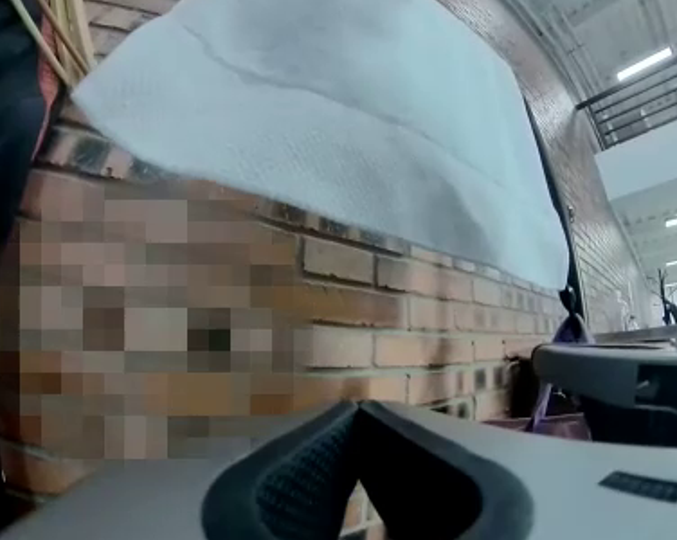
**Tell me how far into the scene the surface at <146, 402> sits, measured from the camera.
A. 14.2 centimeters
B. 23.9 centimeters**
B

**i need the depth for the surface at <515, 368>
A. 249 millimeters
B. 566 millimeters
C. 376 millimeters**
B

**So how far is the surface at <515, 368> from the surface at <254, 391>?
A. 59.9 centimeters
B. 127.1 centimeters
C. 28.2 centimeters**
A

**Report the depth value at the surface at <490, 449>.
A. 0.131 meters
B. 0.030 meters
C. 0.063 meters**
C

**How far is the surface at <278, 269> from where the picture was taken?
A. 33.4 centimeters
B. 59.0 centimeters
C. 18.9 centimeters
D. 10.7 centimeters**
A

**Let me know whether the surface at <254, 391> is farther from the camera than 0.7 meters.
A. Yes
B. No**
B

